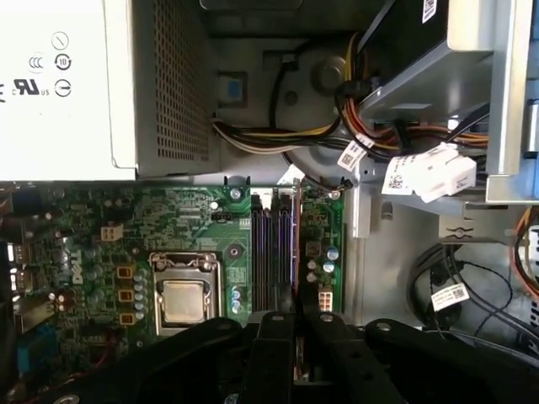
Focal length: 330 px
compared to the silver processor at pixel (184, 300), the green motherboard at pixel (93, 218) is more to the left in this shot.
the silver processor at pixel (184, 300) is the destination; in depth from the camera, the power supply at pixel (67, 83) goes farther
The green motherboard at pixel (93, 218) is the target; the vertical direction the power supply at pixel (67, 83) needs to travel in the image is down.
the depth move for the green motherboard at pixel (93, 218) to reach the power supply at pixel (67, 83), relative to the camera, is closer
